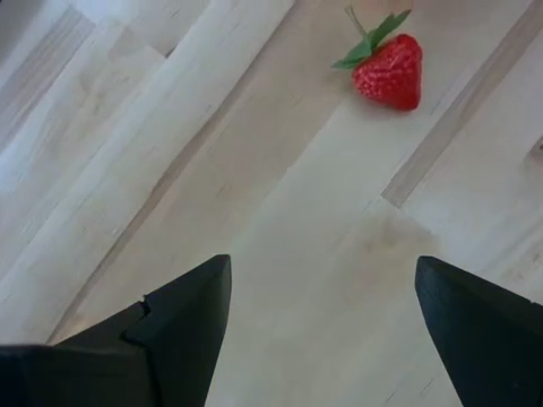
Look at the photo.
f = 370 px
Prompt: Give me the fingertip distance to the strawberry at x=385, y=63. [cm] Say it as you would aloud.
Response: Ten centimetres.

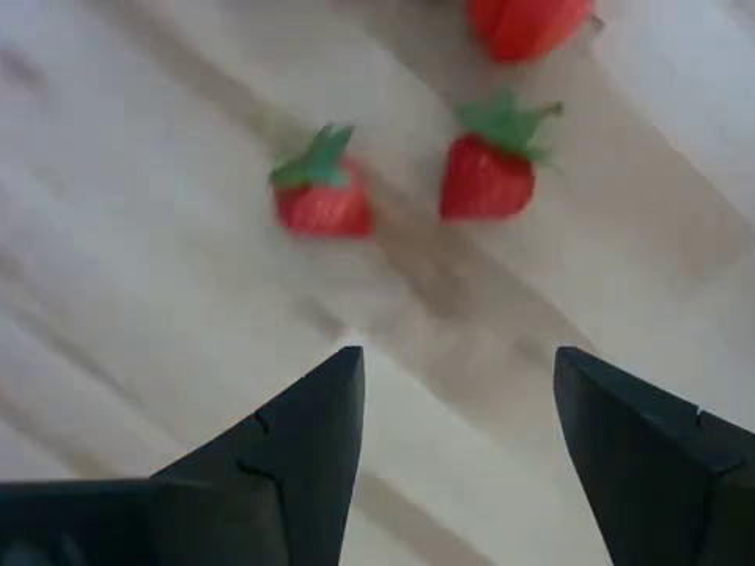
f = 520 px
Prompt: Give me the fingertip distance to the small red strawberry at x=323, y=209. [cm] Say it as you would aloud.
Response: Nine centimetres.

